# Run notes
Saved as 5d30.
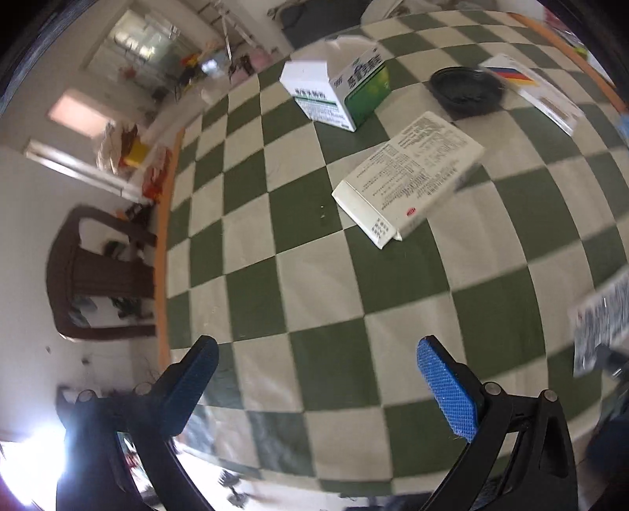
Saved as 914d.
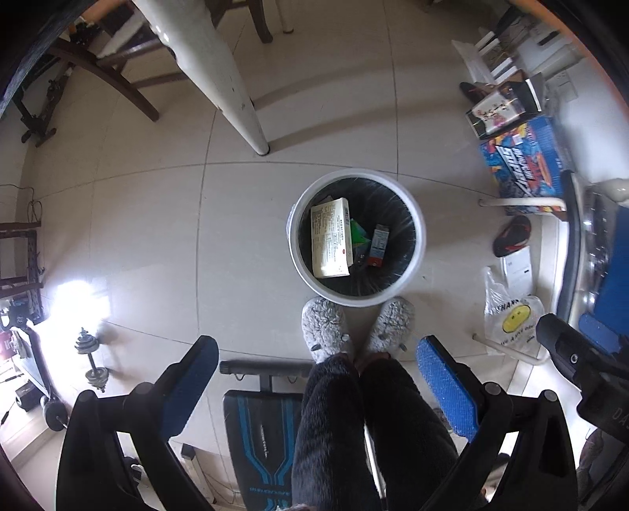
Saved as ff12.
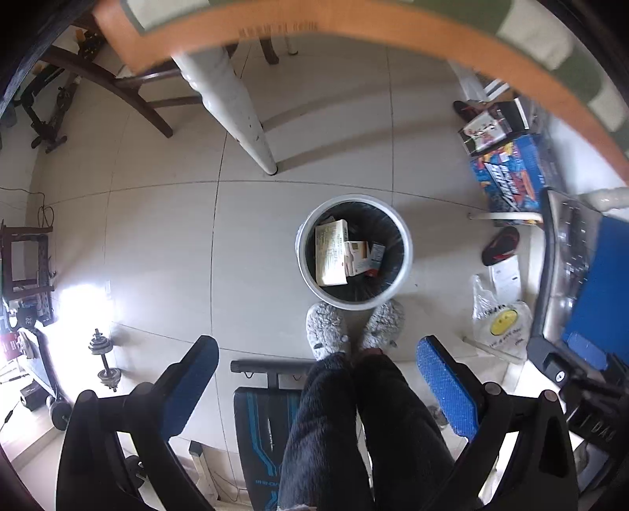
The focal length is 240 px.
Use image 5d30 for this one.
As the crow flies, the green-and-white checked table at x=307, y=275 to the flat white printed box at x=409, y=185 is 11.4 centimetres.
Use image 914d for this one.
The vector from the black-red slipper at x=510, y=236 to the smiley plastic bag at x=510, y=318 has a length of 29.6 centimetres.
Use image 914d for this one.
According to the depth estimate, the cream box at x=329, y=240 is 41.8 centimetres from the camera.
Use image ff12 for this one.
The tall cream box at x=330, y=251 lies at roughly 50.7 centimetres from the camera.
